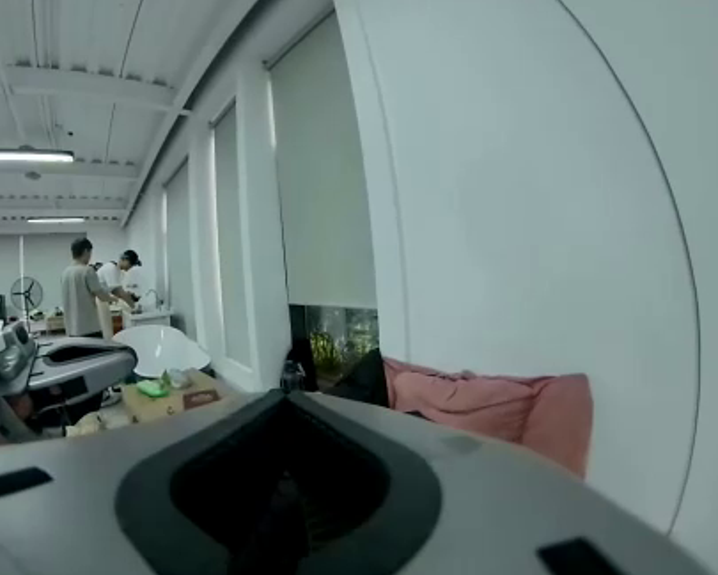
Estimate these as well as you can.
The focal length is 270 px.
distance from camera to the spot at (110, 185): 3.12 m.
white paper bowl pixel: No white paper bowl in this image.
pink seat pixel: (495, 401)
